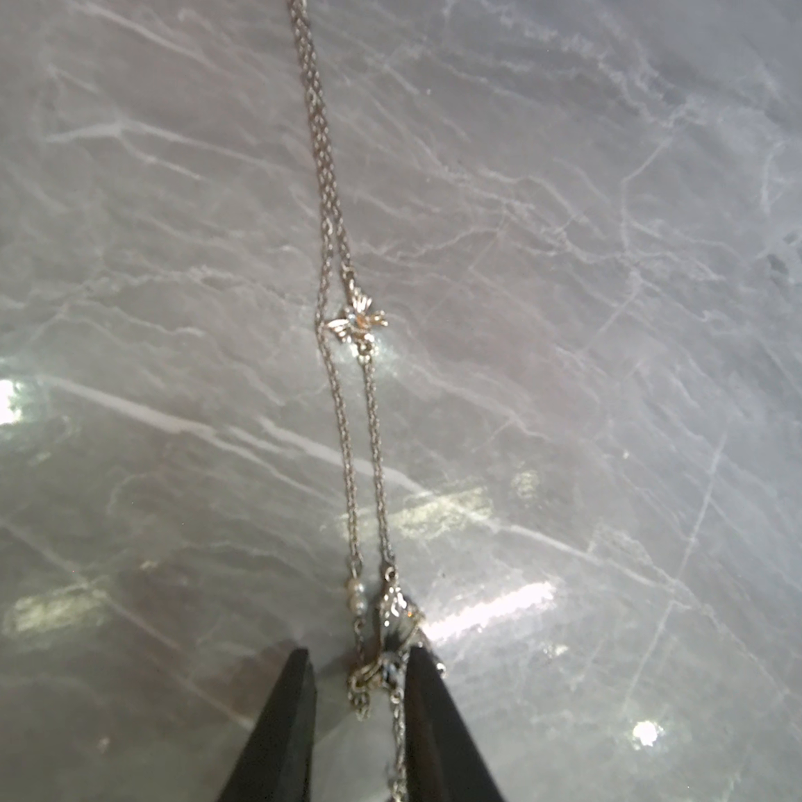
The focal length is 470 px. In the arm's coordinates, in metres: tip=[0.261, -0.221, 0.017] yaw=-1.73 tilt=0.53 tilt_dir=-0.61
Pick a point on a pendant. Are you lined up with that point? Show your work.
Pendant: at (396, 612)
Spot straight below the gripper: (357, 662)
Gap right in the image ~ 0.009 m
Gap up in the image ~ 0.009 m
Image right, in the arm's axes = (cos(yaw), sin(yaw)) = (cos(-1.73), sin(-1.73)) = (-0.159, -0.987)
Image up, in the arm's axes = (-sin(yaw), cos(yaw)) = (0.987, -0.159)
Move = gap right * image right + gap up * image up = 0.009 * (-0.159, -0.987) + 0.009 * (0.987, -0.159) = (0.007, -0.010) m
Target = tip + move = (0.261, -0.221) + (0.007, -0.010) = (0.268, -0.231) m
Distance to move = sqrt(0.007**2 + (-0.010)**2) = 0.012 m
Lined up (within 0.02 m)? 0.012 < 0.02, so yes
